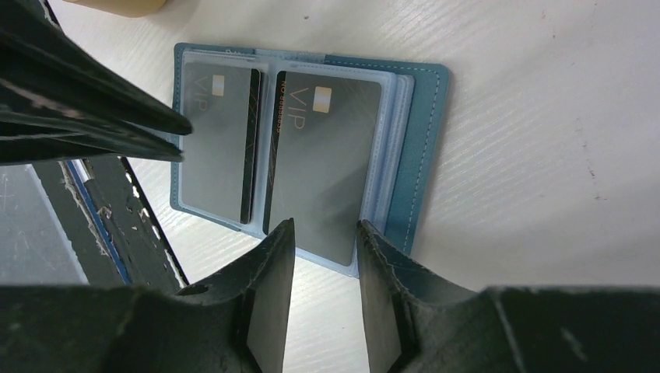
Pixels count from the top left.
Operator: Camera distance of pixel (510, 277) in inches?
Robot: 5.5
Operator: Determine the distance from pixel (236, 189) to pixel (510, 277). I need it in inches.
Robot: 5.6
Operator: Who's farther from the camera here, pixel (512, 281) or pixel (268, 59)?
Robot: pixel (268, 59)
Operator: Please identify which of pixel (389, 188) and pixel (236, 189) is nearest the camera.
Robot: pixel (389, 188)
